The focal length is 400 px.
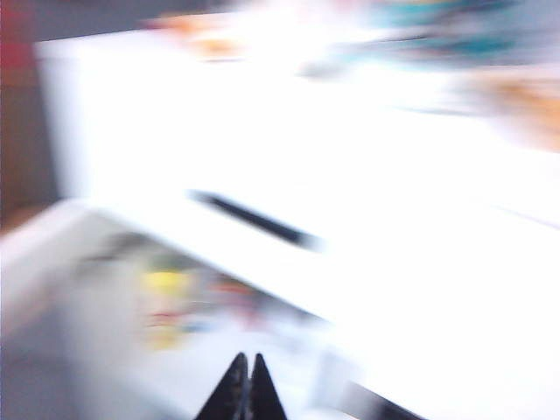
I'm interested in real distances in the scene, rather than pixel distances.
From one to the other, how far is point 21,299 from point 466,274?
498mm

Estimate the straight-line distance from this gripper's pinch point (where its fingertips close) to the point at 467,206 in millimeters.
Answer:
241

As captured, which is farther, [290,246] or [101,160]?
[101,160]

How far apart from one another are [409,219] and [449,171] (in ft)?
0.17

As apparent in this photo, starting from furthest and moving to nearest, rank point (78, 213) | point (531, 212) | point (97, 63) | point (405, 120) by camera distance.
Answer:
1. point (78, 213)
2. point (97, 63)
3. point (405, 120)
4. point (531, 212)

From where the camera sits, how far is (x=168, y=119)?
0.41 meters

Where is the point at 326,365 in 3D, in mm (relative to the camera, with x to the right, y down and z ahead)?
(48, 180, 458)

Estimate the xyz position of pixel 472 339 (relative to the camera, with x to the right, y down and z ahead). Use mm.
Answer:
(159, 111, 339)

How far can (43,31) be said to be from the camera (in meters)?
0.95

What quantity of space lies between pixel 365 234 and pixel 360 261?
30 mm

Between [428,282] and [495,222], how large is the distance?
8.0cm

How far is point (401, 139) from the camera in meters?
0.30

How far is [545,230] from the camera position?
0.27 meters

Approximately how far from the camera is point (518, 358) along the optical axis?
1.068 feet

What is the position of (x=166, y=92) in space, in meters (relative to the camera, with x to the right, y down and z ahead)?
(-0.117, -0.115, 0.395)

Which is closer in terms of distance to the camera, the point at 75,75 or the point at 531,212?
the point at 531,212

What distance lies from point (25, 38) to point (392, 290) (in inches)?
42.30

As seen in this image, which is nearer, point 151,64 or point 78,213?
point 151,64

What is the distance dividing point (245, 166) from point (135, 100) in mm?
148

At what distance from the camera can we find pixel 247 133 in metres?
0.36

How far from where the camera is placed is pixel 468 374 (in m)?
0.36

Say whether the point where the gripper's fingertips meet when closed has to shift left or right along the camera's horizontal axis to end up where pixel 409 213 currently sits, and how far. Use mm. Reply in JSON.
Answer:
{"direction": "right", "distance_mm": 108}

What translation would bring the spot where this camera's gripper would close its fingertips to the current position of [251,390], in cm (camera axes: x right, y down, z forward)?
(0.2, 0.0, -1.4)

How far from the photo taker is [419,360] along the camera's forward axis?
0.38m

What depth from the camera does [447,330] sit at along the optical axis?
34.9cm

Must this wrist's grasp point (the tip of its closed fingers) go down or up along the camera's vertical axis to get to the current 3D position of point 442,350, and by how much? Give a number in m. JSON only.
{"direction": "down", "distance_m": 0.091}

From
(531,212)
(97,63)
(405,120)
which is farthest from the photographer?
(97,63)
